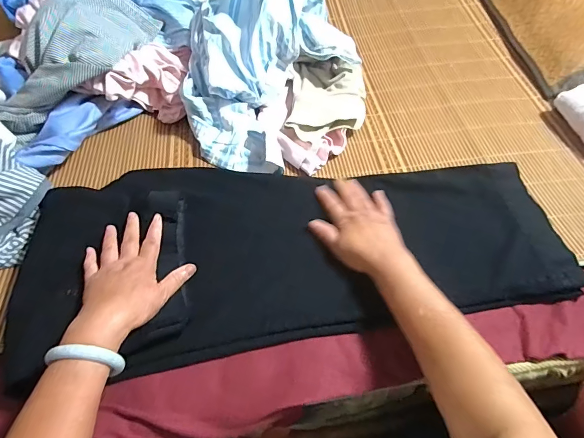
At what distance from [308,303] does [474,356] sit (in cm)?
20.3

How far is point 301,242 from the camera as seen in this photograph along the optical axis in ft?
1.834

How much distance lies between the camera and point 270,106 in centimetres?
69.4

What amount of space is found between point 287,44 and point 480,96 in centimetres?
40.8

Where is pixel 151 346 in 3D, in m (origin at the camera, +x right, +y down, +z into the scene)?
(-0.162, 0.148, 0.448)

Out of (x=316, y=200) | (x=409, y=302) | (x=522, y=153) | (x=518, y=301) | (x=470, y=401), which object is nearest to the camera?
(x=470, y=401)

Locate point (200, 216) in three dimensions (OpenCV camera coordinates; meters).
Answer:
(-0.137, -0.004, 0.572)

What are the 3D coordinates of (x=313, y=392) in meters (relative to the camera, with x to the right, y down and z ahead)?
(0.026, 0.201, 0.452)

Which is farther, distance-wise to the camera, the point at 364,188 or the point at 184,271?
the point at 364,188

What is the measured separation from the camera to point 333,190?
59.5cm

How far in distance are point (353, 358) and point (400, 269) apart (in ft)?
0.398

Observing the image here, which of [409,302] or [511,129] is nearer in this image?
[409,302]

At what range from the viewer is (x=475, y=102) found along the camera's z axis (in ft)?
2.459

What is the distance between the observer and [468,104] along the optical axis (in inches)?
29.35

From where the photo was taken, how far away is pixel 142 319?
43.3cm

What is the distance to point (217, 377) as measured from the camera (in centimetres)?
45.5

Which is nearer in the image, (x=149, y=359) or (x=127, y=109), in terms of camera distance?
(x=149, y=359)

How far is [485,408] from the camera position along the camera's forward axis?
1.127 feet

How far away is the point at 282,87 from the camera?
0.697m

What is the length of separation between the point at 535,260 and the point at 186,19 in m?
0.733

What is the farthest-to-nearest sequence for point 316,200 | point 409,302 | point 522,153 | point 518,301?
point 522,153, point 316,200, point 518,301, point 409,302

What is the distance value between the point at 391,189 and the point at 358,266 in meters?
0.173

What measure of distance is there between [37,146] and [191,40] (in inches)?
12.49
